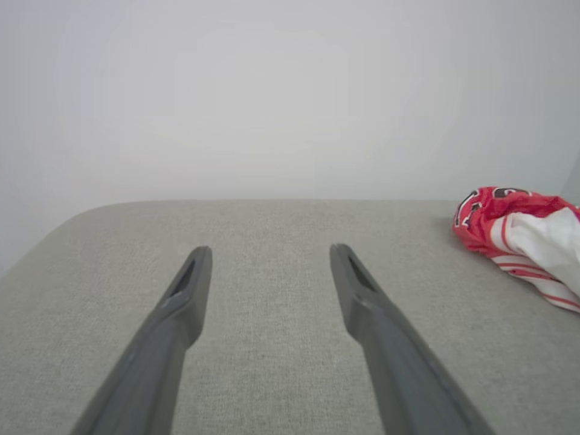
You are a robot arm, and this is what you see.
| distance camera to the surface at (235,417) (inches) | 8.0 |
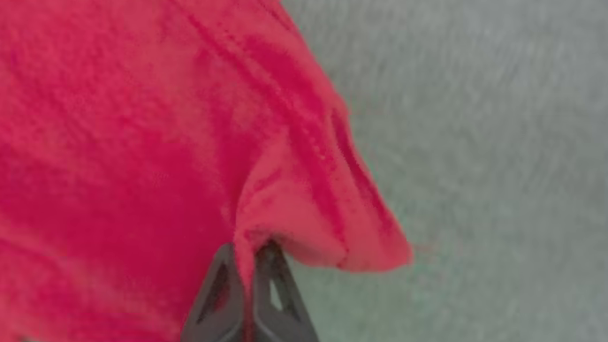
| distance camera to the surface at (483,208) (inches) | 6.5 |
